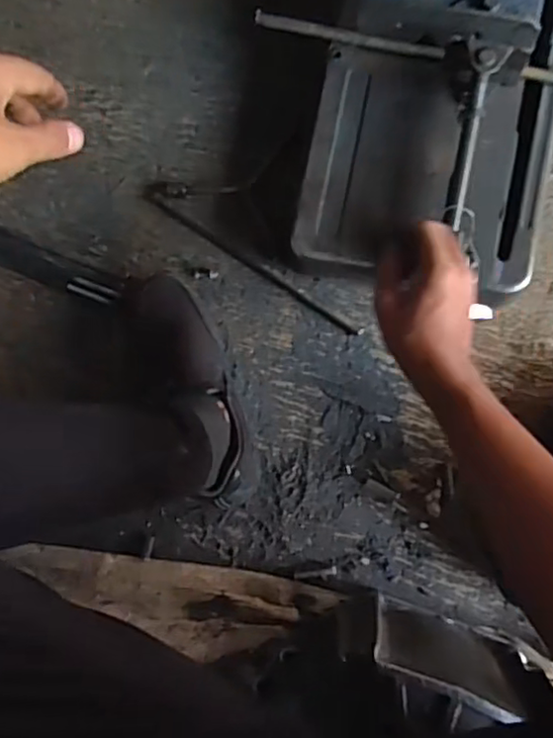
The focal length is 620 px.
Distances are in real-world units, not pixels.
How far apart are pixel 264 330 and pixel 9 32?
0.508 m

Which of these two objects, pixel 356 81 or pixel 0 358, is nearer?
pixel 356 81

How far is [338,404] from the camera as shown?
70.9 centimetres

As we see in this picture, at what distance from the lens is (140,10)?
0.781 meters

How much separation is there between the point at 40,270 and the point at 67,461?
270mm

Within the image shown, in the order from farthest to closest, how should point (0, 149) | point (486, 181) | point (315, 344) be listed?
point (315, 344), point (486, 181), point (0, 149)

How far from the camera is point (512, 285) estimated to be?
63.3 centimetres

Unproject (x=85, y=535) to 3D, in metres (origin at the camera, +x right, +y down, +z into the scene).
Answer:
(-0.221, 0.194, 0.720)

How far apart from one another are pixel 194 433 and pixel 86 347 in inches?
8.92

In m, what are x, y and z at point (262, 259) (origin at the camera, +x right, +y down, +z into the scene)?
(-0.016, -0.127, 0.733)

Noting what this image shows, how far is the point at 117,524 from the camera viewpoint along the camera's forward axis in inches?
28.64

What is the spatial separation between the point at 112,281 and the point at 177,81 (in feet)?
0.840

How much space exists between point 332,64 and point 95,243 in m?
0.341

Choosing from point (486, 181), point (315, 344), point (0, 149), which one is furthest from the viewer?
point (315, 344)

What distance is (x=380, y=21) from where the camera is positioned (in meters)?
0.648

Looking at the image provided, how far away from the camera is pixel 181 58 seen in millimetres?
766

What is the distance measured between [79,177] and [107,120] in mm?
78

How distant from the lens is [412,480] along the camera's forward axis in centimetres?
69.0

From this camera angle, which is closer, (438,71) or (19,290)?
(438,71)

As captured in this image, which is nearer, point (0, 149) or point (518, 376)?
point (0, 149)

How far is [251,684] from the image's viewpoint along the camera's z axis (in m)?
0.686

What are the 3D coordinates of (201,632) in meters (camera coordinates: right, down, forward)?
(-0.085, 0.298, 0.695)

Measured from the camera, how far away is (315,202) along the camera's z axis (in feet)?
2.189
